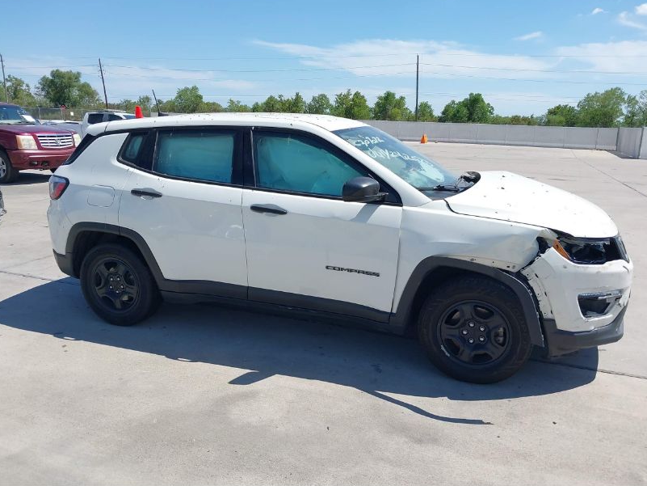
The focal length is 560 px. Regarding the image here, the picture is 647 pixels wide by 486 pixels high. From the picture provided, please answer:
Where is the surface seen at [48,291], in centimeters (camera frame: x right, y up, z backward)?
(-292, -51, -595)

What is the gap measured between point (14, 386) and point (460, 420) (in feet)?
10.1

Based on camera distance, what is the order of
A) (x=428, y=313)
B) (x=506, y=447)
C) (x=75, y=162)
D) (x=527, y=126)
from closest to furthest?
(x=506, y=447) → (x=428, y=313) → (x=75, y=162) → (x=527, y=126)

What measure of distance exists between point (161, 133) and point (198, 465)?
282cm

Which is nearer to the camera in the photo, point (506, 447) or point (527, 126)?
point (506, 447)

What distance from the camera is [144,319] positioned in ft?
16.6

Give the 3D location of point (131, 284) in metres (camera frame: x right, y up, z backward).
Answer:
(-1.69, -0.36, -4.95)

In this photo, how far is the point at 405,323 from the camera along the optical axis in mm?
4058

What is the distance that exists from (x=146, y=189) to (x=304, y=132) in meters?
1.42

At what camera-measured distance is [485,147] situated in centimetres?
3619

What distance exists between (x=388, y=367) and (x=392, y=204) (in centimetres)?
126

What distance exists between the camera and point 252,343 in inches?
185

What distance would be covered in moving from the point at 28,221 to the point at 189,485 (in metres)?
7.73

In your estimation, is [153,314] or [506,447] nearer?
[506,447]

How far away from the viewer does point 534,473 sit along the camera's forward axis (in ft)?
10.0

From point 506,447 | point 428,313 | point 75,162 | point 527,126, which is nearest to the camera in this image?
point 506,447

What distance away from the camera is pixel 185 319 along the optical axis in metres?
5.25

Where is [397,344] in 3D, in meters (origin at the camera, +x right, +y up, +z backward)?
(0.62, -0.85, -4.74)

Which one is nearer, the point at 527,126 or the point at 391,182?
the point at 391,182

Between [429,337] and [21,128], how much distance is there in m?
12.4

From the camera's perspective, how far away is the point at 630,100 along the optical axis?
75.9 metres

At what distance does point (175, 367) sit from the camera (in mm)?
4293

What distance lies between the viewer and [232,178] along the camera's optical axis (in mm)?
4473
